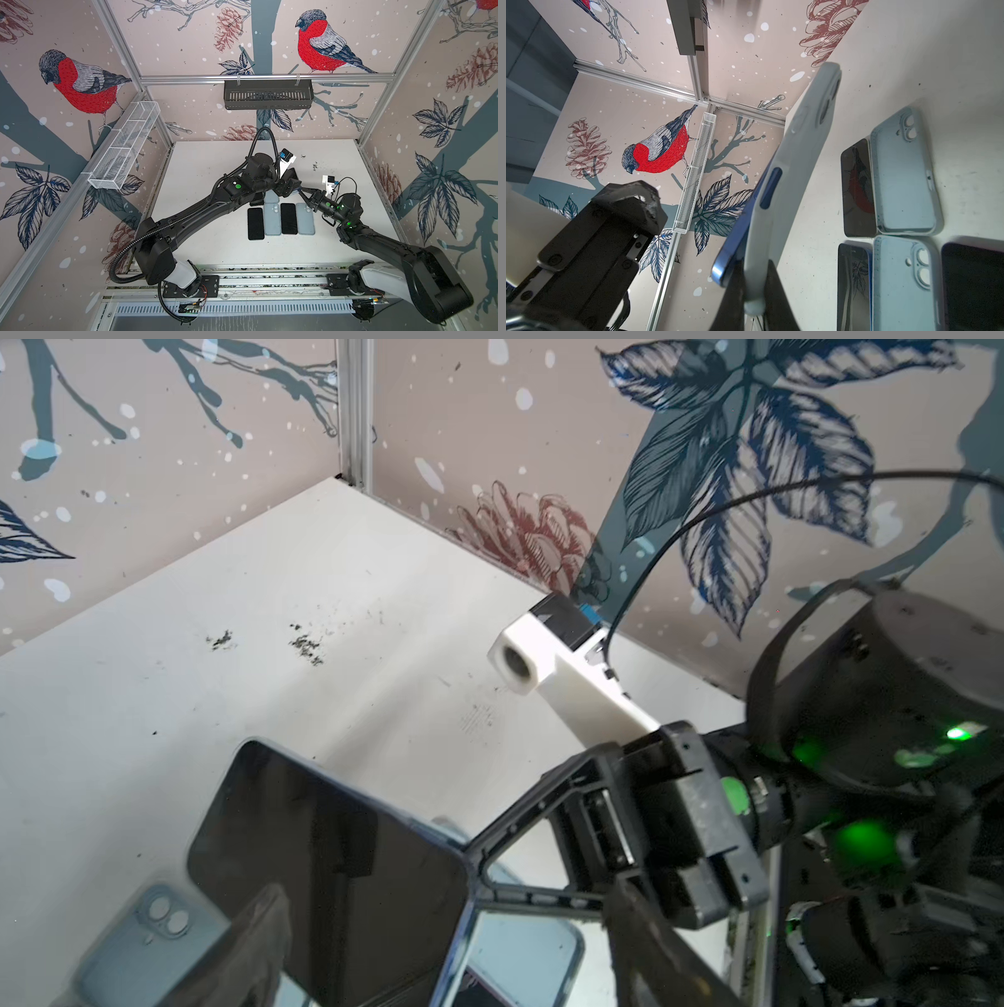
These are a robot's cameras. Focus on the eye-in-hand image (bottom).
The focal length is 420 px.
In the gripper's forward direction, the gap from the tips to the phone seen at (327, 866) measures 6.9 cm.
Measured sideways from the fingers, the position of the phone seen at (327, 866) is 5.1 cm left.
